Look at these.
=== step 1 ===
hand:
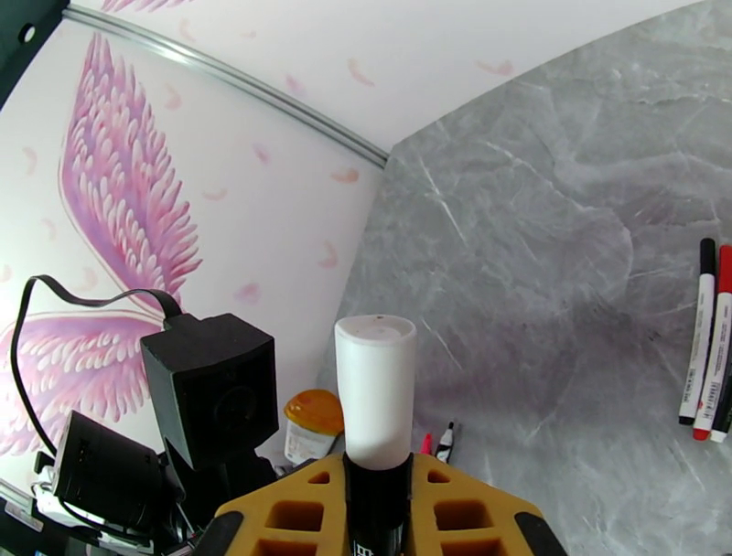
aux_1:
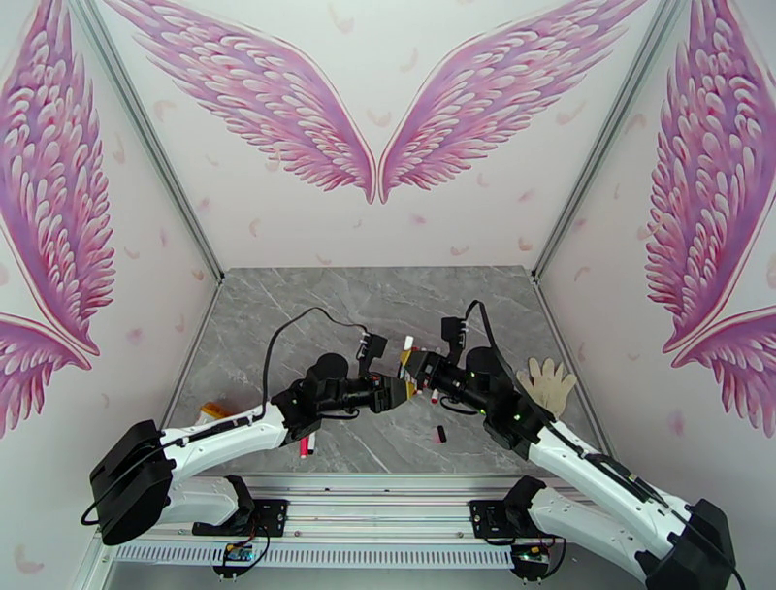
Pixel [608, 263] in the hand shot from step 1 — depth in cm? 31.0
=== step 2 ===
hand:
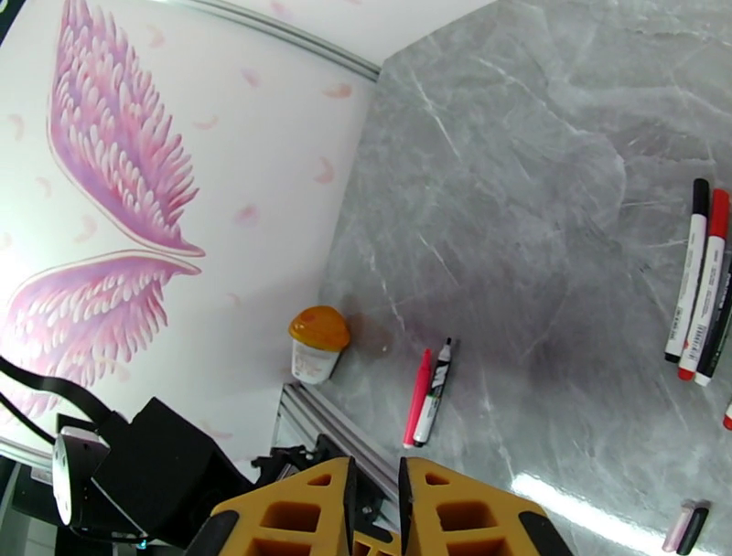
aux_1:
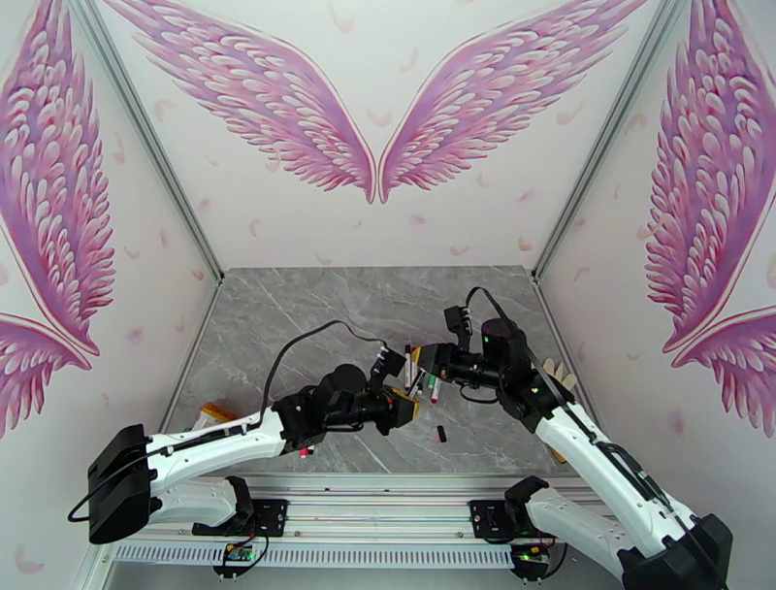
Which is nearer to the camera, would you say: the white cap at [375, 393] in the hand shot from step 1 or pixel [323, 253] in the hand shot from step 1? white cap at [375, 393] in the hand shot from step 1
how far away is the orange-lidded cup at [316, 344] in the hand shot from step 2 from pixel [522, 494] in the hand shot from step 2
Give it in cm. 36.9
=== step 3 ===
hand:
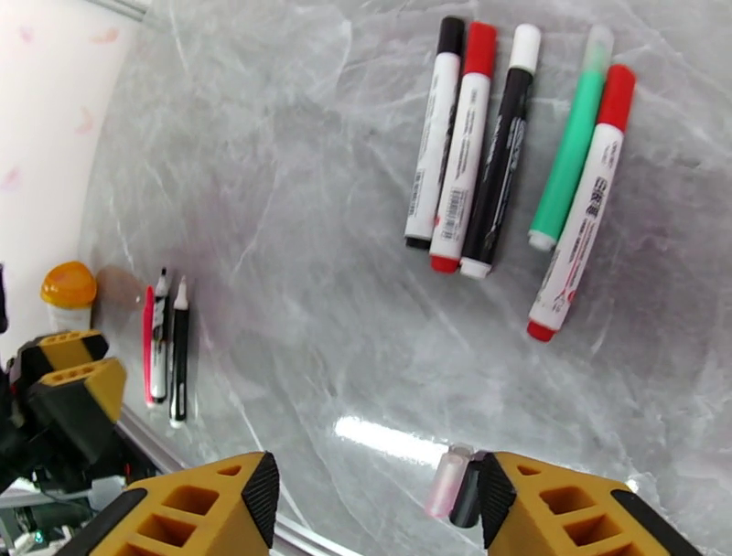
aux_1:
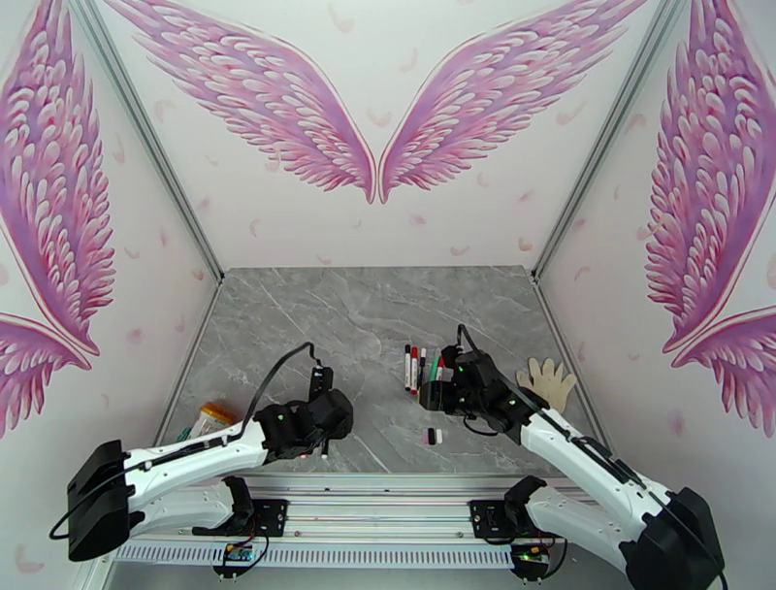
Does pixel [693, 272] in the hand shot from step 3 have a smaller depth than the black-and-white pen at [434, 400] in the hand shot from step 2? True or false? True.
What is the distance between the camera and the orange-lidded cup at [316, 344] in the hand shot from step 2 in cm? 57.4
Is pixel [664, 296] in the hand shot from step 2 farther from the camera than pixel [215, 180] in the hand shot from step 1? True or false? False.
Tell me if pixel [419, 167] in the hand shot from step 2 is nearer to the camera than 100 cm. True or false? True.
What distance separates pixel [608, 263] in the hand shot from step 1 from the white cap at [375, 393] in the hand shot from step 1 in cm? 32.1
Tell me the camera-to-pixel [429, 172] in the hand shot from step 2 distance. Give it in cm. 53.9
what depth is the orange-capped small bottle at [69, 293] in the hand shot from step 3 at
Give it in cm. 38.8
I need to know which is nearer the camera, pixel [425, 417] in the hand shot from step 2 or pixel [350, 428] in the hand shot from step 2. pixel [425, 417] in the hand shot from step 2
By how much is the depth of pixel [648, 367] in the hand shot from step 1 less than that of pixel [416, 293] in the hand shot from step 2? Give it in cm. 26.3
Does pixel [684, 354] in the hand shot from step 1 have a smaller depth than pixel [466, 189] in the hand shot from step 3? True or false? False.
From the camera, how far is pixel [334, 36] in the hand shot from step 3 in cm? 24.8
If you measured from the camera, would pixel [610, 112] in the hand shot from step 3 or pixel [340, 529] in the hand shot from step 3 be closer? pixel [610, 112] in the hand shot from step 3
